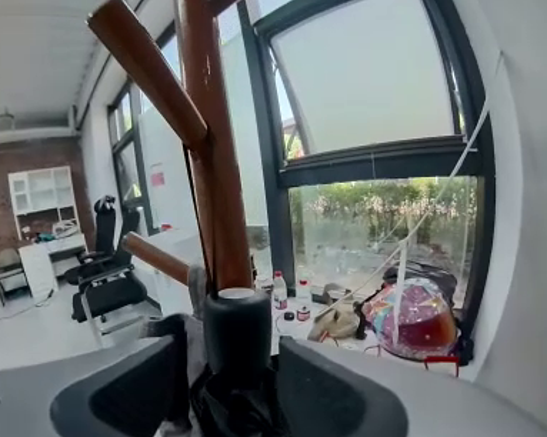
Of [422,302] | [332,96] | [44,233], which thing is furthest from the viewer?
[44,233]

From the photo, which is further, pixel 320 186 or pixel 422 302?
pixel 320 186

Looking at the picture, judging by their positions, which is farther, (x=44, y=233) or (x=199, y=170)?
(x=44, y=233)

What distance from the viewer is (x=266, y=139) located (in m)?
1.07

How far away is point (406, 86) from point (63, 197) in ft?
13.62

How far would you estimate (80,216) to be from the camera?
268.4 cm

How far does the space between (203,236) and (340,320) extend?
833 millimetres

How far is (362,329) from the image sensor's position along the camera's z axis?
2.586 ft

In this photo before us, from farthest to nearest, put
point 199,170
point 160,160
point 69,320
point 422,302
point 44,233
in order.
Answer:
point 44,233 > point 69,320 > point 160,160 > point 422,302 > point 199,170

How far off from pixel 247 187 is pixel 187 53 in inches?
47.77

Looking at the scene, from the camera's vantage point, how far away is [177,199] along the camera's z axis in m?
0.86

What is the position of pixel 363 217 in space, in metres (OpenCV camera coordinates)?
(0.413, -0.006, 0.984)

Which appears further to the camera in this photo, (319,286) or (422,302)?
(319,286)

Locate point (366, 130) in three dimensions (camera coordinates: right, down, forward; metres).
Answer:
(0.436, -0.402, 0.959)

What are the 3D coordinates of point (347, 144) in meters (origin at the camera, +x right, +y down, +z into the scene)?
(0.366, -0.355, 1.032)

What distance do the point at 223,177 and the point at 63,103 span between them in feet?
13.50

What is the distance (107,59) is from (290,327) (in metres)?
2.90

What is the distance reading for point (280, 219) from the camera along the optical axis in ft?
3.66

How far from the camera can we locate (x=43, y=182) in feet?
7.02

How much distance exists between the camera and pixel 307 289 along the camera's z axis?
901 mm

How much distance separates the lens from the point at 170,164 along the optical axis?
83.6cm

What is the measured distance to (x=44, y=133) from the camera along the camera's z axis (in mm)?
2102

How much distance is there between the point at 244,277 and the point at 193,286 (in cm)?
4.1
